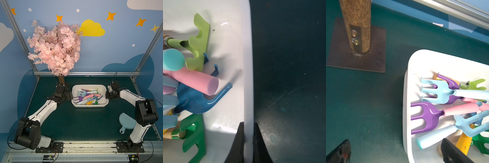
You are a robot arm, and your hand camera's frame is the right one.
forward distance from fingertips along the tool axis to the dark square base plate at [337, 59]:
16.7 centimetres.
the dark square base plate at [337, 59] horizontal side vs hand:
Left.
